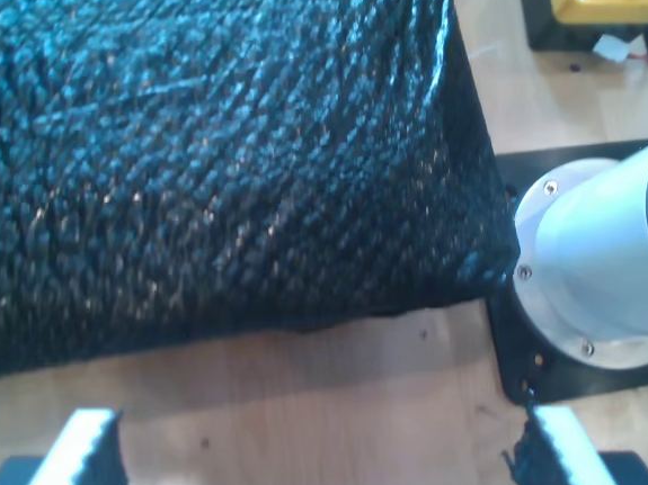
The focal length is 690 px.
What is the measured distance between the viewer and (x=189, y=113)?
0.979 ft

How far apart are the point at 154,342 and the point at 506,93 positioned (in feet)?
0.89

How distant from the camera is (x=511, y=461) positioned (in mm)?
380

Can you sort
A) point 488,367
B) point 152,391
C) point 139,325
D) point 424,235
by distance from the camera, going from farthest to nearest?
1. point 488,367
2. point 152,391
3. point 424,235
4. point 139,325

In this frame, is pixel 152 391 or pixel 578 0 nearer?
pixel 152 391

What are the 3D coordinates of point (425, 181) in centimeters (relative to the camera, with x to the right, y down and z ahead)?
(4.5, -2.7, 30.6)

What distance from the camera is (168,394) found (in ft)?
1.17

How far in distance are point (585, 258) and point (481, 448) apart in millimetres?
120

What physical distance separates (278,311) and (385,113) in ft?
0.34

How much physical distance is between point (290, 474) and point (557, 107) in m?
0.28

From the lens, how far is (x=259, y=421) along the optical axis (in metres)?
0.36

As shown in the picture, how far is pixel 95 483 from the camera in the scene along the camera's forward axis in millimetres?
113

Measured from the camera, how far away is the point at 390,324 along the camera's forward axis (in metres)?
0.38

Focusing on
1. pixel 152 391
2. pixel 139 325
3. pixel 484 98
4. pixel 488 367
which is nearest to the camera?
pixel 139 325

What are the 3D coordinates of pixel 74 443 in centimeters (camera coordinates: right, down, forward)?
(-4.1, 3.3, 11.4)

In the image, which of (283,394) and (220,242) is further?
(283,394)

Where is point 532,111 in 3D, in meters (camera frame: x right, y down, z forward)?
(0.131, -0.082, 0.431)

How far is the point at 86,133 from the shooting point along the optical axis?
0.948 feet

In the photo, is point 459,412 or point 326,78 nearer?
point 326,78

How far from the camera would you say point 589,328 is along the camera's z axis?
36.0cm

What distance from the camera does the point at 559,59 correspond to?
0.44 metres

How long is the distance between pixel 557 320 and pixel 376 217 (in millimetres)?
144

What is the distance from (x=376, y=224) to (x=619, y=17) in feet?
0.76
